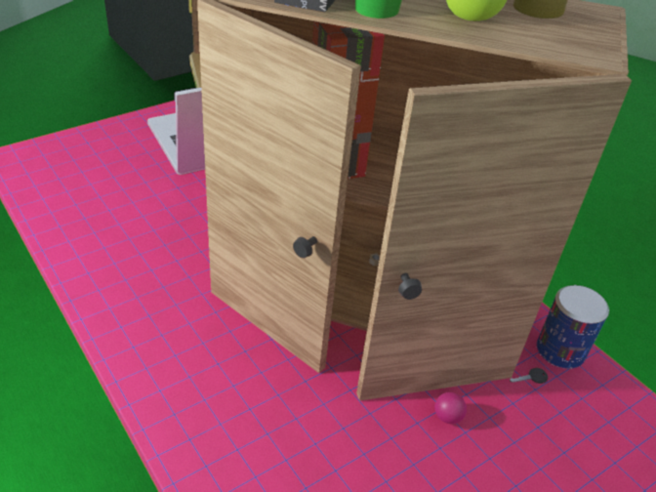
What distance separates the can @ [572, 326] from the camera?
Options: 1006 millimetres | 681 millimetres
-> 1006 millimetres
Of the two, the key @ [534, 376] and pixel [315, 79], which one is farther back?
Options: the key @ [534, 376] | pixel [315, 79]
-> the key @ [534, 376]
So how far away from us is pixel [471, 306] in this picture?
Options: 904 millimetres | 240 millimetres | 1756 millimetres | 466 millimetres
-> 904 millimetres
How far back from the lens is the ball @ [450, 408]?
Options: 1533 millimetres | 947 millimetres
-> 947 millimetres
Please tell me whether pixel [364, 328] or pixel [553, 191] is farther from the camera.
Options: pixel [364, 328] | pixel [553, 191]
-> pixel [364, 328]
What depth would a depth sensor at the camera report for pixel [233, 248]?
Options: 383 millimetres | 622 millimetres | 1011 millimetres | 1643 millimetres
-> 1011 millimetres
